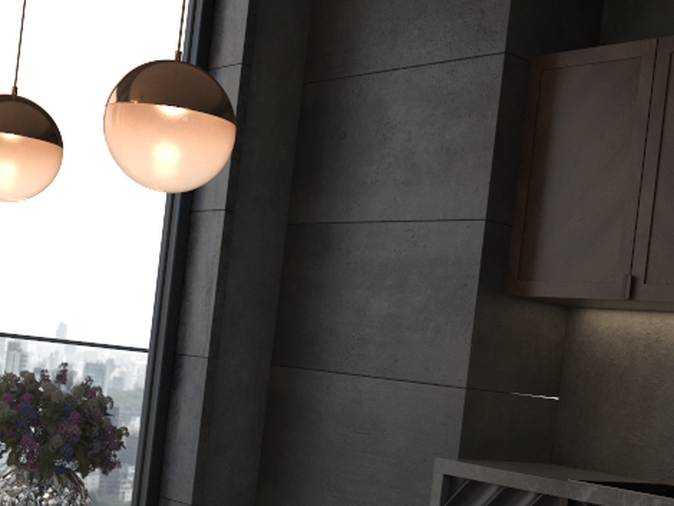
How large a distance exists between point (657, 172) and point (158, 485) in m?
2.48

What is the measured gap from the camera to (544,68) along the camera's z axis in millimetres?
4558

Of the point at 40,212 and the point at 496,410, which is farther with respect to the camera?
the point at 40,212

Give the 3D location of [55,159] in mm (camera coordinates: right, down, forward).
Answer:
(-623, -203, 2898)

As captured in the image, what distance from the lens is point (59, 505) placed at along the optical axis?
2.49 m

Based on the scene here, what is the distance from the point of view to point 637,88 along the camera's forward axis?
4.21m

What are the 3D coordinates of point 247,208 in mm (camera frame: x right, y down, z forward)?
(-366, -179, 5300)

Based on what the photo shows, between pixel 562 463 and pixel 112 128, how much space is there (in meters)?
2.84

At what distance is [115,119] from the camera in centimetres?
229

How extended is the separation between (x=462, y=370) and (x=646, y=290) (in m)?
0.75

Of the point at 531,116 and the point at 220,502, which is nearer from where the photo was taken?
the point at 531,116

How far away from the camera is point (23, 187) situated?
287 centimetres

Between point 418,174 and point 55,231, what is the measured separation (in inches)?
56.9

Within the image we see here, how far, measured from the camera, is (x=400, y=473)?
182 inches

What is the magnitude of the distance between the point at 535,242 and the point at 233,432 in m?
1.58

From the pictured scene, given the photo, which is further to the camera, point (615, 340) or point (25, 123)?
point (615, 340)

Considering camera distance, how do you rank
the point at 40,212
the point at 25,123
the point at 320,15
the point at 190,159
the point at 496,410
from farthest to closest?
the point at 320,15 > the point at 40,212 > the point at 496,410 > the point at 25,123 > the point at 190,159

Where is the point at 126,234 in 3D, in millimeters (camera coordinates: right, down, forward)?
(-852, -70, 5263)

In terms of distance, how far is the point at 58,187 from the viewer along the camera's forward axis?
16.7 feet

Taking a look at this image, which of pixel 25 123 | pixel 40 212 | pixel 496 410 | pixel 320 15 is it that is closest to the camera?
pixel 25 123

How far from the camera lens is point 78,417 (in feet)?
8.20

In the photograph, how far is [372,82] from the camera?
16.8ft

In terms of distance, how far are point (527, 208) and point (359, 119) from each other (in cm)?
92
